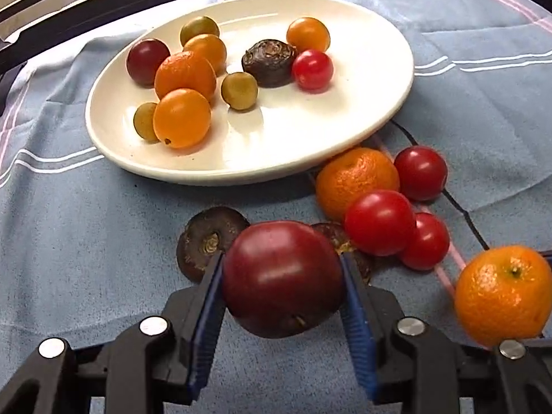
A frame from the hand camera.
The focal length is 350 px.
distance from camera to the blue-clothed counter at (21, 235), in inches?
7.2
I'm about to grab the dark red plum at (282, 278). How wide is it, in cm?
3.6
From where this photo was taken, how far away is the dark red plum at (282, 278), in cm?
9.2
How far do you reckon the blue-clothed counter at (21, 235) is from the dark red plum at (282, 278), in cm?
19.8
